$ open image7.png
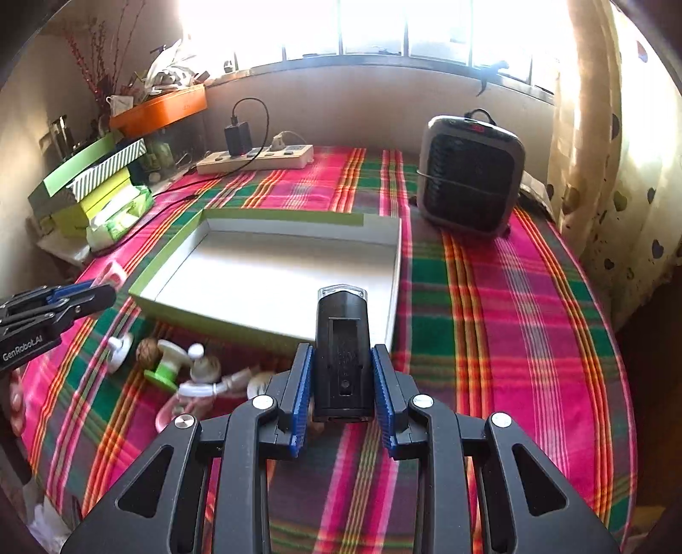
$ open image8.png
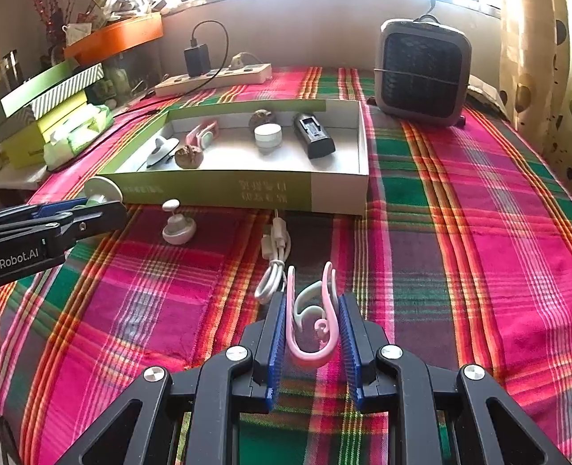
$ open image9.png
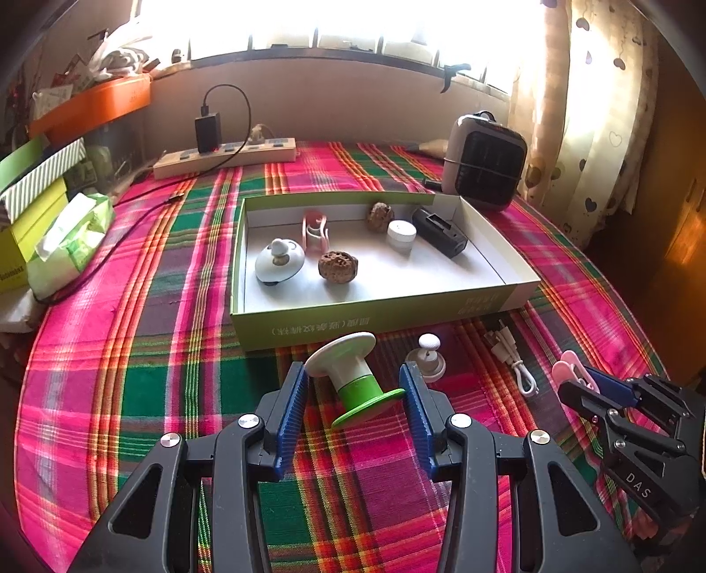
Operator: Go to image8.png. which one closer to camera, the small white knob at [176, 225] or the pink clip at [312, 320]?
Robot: That's the pink clip.
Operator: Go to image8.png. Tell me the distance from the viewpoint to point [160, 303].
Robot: Somewhere near 15.7 centimeters.
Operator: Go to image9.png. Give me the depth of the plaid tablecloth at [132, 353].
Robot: It's 14.5 centimeters away.
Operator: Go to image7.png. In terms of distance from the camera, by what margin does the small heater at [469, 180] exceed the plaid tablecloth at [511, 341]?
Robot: 5.0 centimeters more distance.
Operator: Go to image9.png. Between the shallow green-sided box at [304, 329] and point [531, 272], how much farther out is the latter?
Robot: Point [531, 272] is 4.7 centimeters farther back.
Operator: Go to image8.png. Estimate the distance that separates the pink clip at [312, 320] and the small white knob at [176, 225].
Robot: Around 11.7 centimeters.
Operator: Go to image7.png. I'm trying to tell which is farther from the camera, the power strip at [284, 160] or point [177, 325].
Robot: The power strip at [284, 160] is deeper.
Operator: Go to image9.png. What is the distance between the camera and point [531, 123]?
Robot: 40.7 centimeters.
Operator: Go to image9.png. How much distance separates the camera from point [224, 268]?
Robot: I'd say 21.1 centimeters.
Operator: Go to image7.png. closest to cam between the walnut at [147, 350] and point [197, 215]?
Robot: The walnut at [147, 350] is in front.
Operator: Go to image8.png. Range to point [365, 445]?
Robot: Roughly 9.2 centimeters.
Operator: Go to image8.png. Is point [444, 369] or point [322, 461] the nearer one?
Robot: The nearer one is point [444, 369].
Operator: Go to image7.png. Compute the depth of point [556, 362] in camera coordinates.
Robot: 16.5 centimeters from the camera.
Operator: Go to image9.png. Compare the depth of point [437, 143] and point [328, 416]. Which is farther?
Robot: That would be point [437, 143].
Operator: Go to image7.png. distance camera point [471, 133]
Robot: Approximately 20.6 centimeters.
